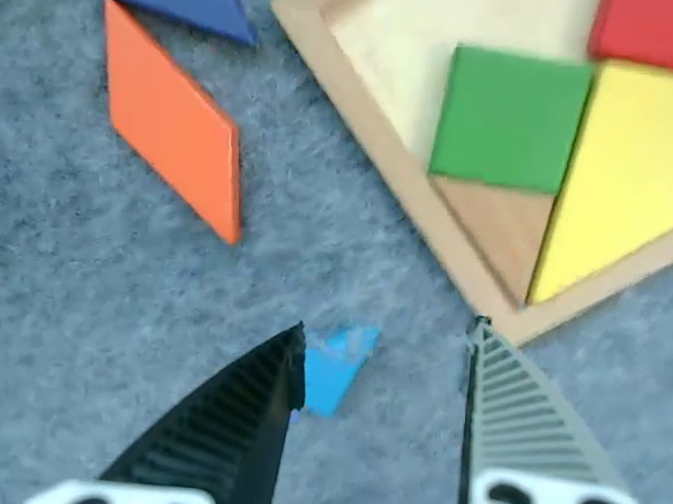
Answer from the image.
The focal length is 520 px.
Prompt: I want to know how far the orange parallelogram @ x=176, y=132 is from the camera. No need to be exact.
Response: 15 centimeters

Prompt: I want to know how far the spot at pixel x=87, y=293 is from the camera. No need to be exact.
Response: 17 centimeters

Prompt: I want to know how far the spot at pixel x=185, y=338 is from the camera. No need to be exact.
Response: 17 centimeters

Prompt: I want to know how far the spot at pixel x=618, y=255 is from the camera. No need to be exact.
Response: 14 centimeters

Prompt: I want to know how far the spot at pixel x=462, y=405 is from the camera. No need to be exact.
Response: 17 centimeters

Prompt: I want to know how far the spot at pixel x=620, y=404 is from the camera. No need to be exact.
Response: 16 centimeters

